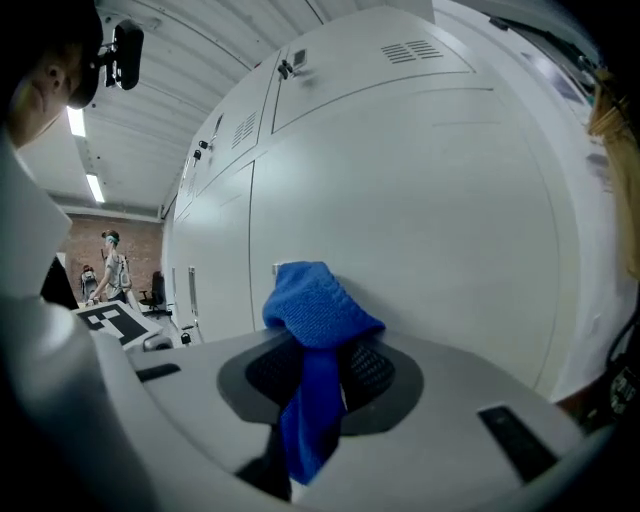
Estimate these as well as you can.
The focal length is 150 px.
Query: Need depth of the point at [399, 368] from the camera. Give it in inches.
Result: The depth is 1.9 inches.
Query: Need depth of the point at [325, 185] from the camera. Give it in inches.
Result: The depth is 5.1 inches.
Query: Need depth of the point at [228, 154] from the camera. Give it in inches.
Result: The depth is 9.4 inches.
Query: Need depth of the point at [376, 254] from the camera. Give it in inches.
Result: The depth is 4.2 inches.
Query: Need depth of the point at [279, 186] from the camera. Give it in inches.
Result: The depth is 6.2 inches.
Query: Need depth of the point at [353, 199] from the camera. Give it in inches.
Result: The depth is 4.6 inches.
